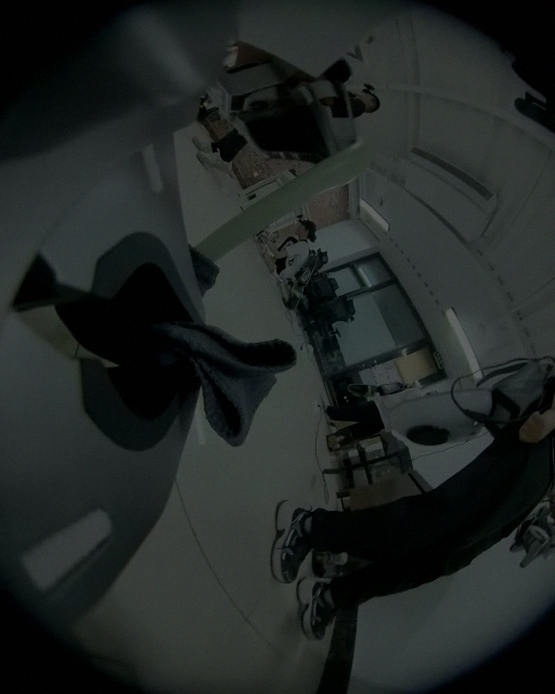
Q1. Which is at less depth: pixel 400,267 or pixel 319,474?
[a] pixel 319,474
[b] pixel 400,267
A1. [a] pixel 319,474

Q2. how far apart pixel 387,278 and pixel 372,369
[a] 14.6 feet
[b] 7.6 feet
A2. [b] 7.6 feet

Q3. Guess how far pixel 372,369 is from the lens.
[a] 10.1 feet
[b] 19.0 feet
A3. [a] 10.1 feet

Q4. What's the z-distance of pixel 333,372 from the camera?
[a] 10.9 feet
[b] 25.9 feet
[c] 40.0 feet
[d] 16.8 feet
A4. [a] 10.9 feet

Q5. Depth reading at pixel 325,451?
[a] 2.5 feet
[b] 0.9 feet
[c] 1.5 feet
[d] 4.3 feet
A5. [d] 4.3 feet

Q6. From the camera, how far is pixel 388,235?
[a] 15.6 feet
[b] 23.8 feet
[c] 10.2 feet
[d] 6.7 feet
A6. [c] 10.2 feet

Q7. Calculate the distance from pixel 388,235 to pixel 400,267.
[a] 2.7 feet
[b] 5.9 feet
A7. [a] 2.7 feet

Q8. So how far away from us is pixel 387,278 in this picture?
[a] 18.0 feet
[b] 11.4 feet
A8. [b] 11.4 feet

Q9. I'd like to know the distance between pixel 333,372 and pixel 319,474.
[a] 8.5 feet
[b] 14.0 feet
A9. [a] 8.5 feet

